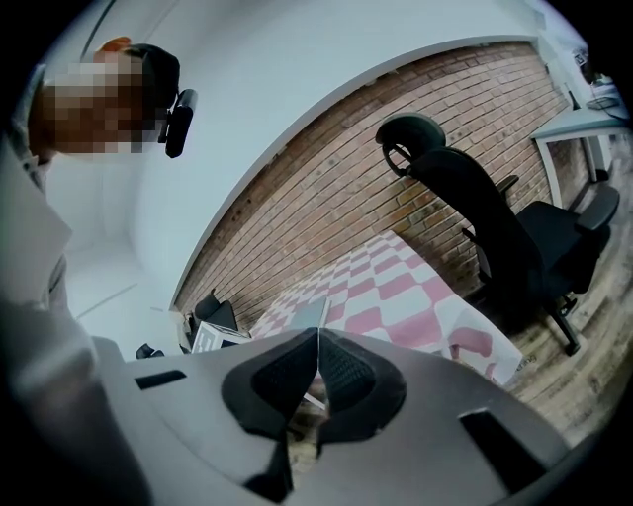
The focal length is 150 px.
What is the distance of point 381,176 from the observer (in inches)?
25.46

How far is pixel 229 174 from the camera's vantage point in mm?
713

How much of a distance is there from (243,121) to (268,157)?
0.26m

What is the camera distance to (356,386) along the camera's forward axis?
2.41 inches

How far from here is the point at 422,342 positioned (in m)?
0.20

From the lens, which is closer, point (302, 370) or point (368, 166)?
point (302, 370)

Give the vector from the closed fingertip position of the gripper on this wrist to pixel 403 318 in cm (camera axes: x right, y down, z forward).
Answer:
(15.0, 5.8, 11.2)

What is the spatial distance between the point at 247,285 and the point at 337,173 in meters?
1.02

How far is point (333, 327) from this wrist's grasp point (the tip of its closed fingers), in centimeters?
25.0

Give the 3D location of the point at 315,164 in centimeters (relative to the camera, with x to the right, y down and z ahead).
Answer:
(-1.4, -45.6, 71.1)

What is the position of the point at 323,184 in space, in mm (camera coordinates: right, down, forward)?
(32, -352, 734)

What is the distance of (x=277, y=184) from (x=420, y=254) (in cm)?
87.9

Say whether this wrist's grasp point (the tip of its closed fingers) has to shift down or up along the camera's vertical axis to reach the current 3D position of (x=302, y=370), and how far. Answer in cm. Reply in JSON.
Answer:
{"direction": "down", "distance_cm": 2.3}

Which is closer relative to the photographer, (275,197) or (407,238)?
(407,238)

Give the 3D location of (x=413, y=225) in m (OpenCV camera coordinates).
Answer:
(0.483, -0.133, 0.672)

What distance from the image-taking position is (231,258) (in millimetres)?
1078

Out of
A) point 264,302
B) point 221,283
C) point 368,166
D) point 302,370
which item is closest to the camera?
point 302,370

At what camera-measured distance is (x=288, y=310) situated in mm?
604

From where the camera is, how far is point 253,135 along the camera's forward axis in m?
0.61

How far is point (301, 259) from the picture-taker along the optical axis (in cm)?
90.7

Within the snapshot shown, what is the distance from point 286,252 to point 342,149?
0.66 meters

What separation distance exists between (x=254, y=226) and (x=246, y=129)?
572 mm

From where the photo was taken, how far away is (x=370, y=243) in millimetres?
705

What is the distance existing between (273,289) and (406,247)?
2.990ft

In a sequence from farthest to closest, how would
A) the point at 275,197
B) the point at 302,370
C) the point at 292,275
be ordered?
the point at 292,275, the point at 275,197, the point at 302,370

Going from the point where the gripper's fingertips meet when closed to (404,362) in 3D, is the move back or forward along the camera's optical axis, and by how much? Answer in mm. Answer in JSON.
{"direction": "back", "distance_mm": 50}
